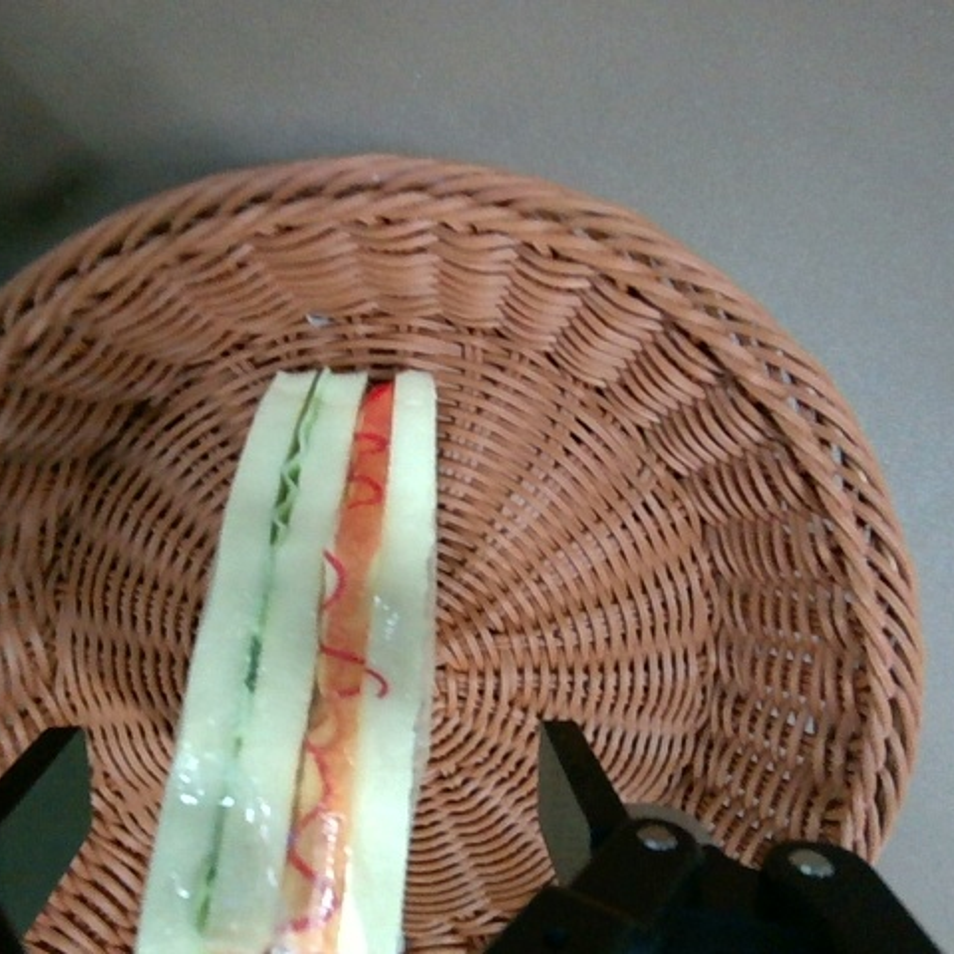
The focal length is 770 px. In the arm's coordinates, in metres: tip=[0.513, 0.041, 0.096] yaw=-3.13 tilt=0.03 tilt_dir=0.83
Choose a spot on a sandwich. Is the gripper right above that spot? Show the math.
Sandwich: at (315, 656)
Spot straight below the gripper: (361, 733)
Gap right in the picture: about -0.011 m
Gap up in the picture: about 0.014 m
Picture right, in the arm's axes = (cos(yaw), sin(yaw)) = (cos(-3.13), sin(-3.13)) = (-1.000, -0.012)
Picture up, in the arm's axes = (-sin(yaw), cos(yaw)) = (0.012, -1.000)
Move = gap right * picture right + gap up * picture up = -0.011 * (-1.000, -0.012) + 0.014 * (0.012, -1.000) = (0.011, -0.014) m
New position = tip + move = (0.513, 0.041) + (0.011, -0.014) = (0.524, 0.027) m
Length of the move = sqrt(0.011^2 + (-0.014)^2) = 0.018 m
Lined up (within 0.02 m)? 0.018 < 0.02, so yes
